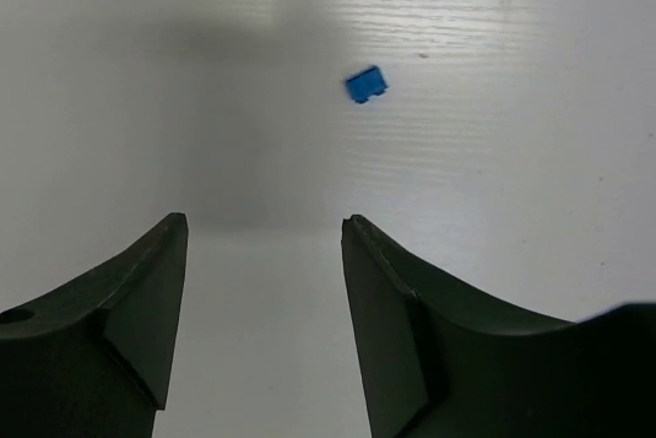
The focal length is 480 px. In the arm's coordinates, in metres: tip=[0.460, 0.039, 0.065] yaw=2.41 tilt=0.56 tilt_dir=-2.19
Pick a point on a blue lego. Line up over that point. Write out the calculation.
Blue lego: at (368, 84)
Where the gripper would land: (276, 150)
Error right in the picture ≈ 0.040 m
Error up in the picture ≈ 0.032 m
Picture right, in the arm's axes = (cos(yaw), sin(yaw)) = (cos(2.41), sin(2.41)) = (-0.744, 0.668)
Picture up, in the arm's axes = (-sin(yaw), cos(yaw)) = (-0.668, -0.744)
Move = error right × picture right + error up × picture up = 0.040 × (-0.744, 0.668) + 0.032 × (-0.668, -0.744) = (-0.051, 0.003) m
Target = tip + move = (0.460, 0.039) + (-0.051, 0.003) = (0.409, 0.042) m
Length of the move = √((-0.051)² + 0.003²) = 0.051 m
Lined up already (within 0.02 m)? 0.051 ≥ 0.02, so no
